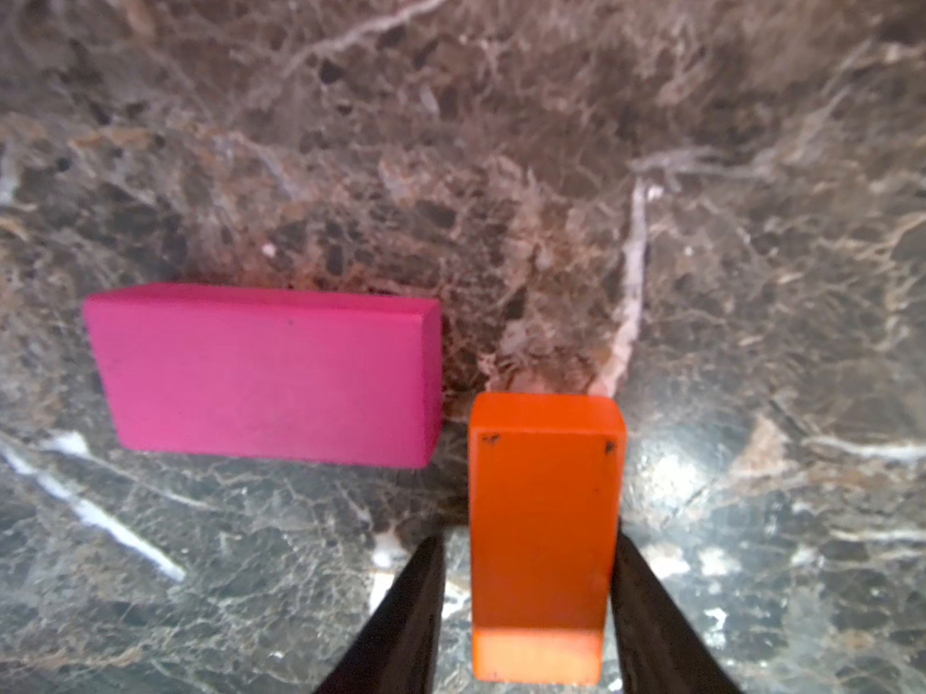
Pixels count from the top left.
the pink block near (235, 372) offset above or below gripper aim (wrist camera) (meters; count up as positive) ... 0.051
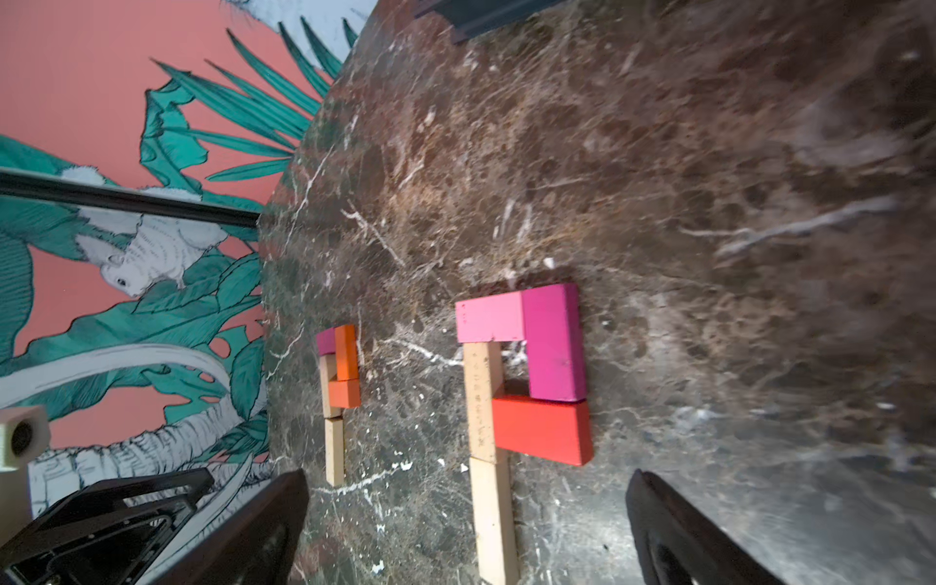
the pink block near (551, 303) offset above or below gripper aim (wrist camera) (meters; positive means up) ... 0.004
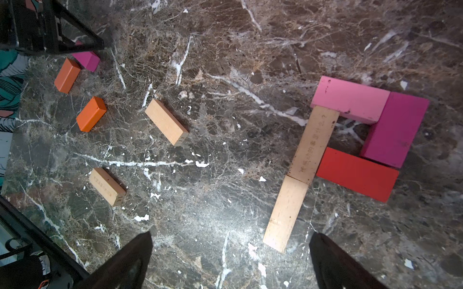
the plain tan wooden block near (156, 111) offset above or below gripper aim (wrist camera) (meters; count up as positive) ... 0.025
